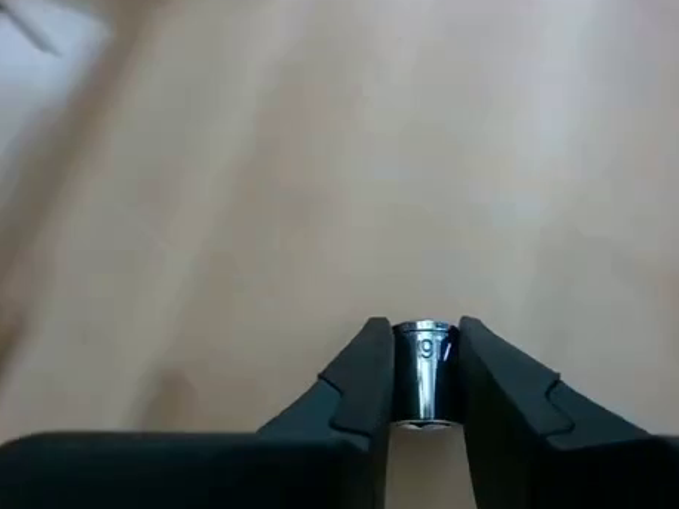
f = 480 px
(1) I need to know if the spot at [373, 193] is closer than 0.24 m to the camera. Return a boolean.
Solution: true
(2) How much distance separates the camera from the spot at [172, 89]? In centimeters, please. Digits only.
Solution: 13.7
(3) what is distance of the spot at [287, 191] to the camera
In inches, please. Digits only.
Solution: 4.6
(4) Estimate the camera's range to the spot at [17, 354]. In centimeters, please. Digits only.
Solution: 11.4
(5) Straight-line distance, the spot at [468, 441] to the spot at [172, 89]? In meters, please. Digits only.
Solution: 0.118
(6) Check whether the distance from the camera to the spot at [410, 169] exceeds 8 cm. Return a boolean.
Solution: true
